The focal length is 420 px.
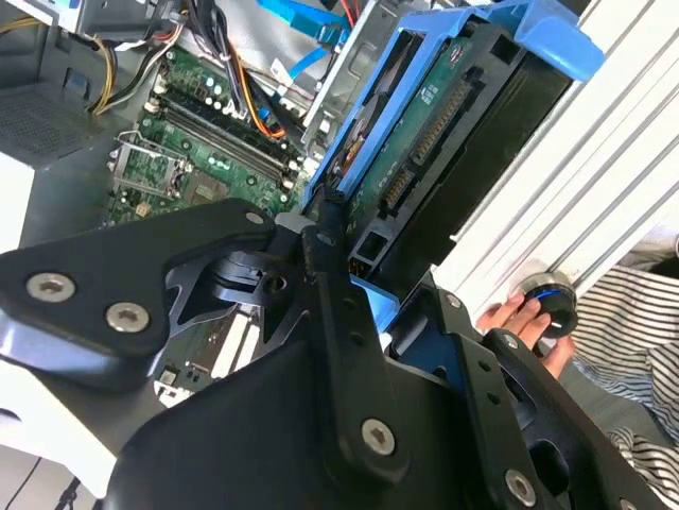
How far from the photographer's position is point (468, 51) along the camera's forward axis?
0.351 ft

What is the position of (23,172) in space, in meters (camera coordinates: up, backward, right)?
(0.058, -0.305, -0.230)

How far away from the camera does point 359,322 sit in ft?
0.293

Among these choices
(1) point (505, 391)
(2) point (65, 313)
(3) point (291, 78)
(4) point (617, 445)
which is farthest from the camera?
(4) point (617, 445)

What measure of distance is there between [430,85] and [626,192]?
1.430ft

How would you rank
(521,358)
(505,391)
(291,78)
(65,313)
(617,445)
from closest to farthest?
(65,313) → (505,391) → (521,358) → (291,78) → (617,445)

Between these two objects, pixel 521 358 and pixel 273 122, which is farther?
pixel 273 122

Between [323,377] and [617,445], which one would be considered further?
[617,445]

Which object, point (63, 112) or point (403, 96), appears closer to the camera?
point (403, 96)

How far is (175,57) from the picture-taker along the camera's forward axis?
1.305 ft

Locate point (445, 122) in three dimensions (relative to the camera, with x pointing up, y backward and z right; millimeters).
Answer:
(34, -111, 28)

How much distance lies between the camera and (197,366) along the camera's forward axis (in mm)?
427

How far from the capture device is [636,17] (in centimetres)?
37.6

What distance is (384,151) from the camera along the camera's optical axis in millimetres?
139

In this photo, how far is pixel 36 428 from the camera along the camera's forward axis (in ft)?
0.219

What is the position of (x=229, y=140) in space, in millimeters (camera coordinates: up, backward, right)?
(112, -423, -109)

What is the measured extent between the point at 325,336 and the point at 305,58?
310 mm

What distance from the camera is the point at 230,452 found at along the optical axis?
0.198ft

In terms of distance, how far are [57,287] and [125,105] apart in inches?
16.92

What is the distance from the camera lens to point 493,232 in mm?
484
